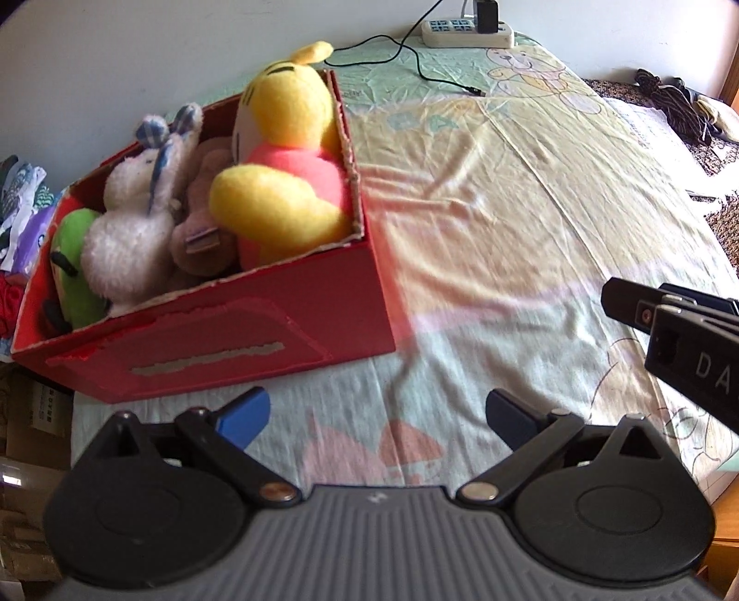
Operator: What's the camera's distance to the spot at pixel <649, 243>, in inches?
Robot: I'd estimate 10.4 in.
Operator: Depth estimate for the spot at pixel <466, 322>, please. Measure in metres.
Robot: Around 0.256 m.
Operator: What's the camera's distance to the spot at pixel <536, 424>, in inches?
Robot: 3.7 in from the camera.
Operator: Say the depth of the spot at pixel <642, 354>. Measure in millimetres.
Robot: I'd estimate 221 mm.
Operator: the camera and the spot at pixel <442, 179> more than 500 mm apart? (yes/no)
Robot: No
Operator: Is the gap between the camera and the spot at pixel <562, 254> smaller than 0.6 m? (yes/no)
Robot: Yes
